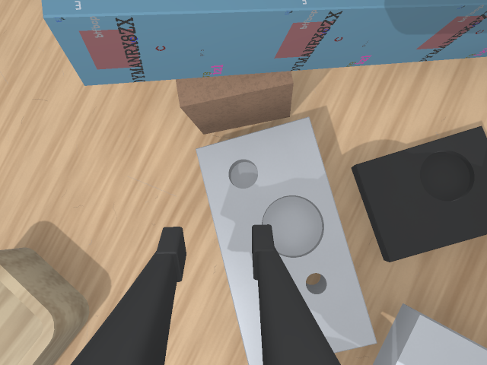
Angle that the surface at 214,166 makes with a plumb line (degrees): 90
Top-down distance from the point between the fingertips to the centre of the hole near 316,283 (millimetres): 49
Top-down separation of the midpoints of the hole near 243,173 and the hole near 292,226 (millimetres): 37
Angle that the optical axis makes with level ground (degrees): 81
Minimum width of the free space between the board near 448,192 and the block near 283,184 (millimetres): 19
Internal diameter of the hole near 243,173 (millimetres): 16
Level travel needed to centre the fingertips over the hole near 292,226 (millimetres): 32
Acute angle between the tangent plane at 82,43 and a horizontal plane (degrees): 90
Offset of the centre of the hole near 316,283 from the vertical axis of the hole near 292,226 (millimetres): 31
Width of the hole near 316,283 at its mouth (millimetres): 10
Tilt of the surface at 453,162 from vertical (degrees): 90
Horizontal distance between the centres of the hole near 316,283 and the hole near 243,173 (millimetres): 67
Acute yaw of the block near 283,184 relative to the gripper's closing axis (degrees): 77
